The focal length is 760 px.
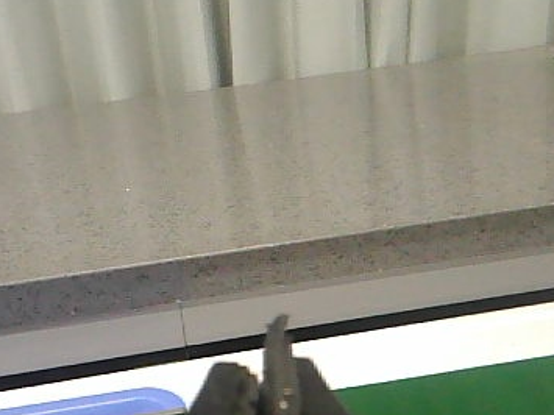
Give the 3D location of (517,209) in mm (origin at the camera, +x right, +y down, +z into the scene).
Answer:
(202, 2, 649)

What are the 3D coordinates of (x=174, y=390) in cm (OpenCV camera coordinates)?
(-8.3, 14.9, 61.4)

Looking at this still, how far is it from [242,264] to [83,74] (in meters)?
0.725

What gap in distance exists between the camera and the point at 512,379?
47.0 cm

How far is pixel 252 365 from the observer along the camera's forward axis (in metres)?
0.636

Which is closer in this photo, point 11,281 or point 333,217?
point 11,281

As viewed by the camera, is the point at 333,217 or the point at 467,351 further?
the point at 333,217

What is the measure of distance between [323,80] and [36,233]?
0.651m

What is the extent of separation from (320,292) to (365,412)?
0.204 metres

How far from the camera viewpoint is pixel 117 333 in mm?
641

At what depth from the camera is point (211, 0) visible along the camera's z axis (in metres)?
1.231

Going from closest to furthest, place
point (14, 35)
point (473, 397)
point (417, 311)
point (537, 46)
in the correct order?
1. point (473, 397)
2. point (417, 311)
3. point (14, 35)
4. point (537, 46)

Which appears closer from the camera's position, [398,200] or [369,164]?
[398,200]

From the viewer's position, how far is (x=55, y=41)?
1233 millimetres

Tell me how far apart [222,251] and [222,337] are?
0.081 m

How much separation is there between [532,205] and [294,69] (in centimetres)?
68.9

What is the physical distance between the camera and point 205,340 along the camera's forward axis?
65.6 cm

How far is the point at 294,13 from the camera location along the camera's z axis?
1.243 m

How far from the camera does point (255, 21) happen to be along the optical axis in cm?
124.2

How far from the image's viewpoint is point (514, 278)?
670 millimetres

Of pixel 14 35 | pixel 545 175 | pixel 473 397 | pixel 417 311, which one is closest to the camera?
pixel 473 397

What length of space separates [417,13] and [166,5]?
407 mm

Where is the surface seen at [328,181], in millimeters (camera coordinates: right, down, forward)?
(52, -26, 771)
